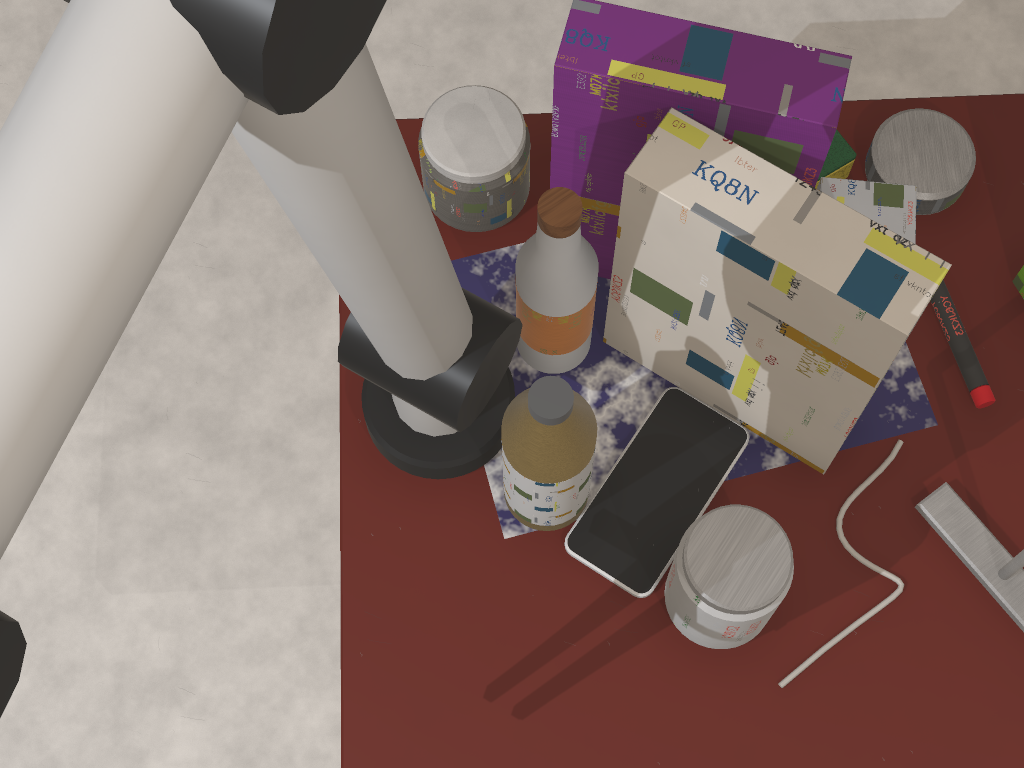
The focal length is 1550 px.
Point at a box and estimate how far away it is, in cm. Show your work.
Location: (759, 289)
Edge pixels: (620, 208), (887, 369)
Apparent span = √((887 - 620)² + (369 - 208)²) = 312 px
Physical span ≈ 20.3 cm
Depth = focal length · physical span / apparent span = 1550 · 20.3 / 312 = 100.8 cm
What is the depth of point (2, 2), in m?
2.255
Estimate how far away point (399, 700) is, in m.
1.150
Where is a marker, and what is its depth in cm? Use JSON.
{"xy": [962, 347], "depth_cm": 123.0}
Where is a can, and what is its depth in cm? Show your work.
Location: (923, 157)
Edge pixels: (879, 127), (964, 188)
Apparent span = √((964 - 879)² + (188 - 127)²) = 105 px
Physical span ≈ 8.5 cm
Depth = focal length · physical span / apparent span = 1550 · 8.5 / 105 = 125.5 cm
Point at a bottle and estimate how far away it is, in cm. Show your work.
Location: (556, 286)
Edge pixels: (516, 280), (596, 280)
Apparent span = 596 - 516 = 80 px
Physical span ≈ 5.7 cm
Depth = focal length · physical span / apparent span = 1550 · 5.7 / 80 = 110.4 cm
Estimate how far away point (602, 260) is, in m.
1.240
